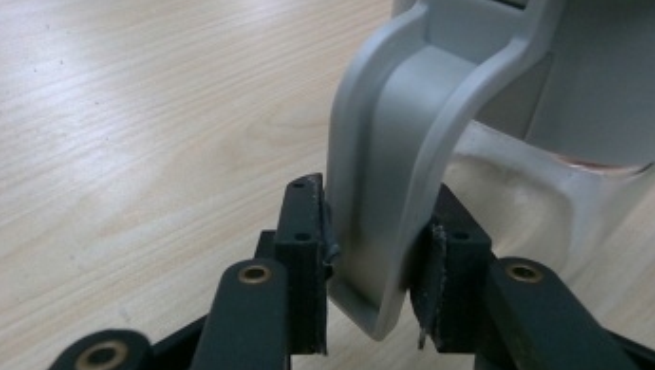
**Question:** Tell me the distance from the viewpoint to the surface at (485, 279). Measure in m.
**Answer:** 0.074 m

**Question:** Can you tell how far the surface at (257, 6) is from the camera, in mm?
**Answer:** 292 mm

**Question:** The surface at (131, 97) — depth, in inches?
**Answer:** 8.5 in

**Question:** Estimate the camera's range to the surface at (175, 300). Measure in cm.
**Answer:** 13.5 cm

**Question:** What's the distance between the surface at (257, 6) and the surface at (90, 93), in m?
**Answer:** 0.131 m

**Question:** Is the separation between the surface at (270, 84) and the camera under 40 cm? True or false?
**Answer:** True

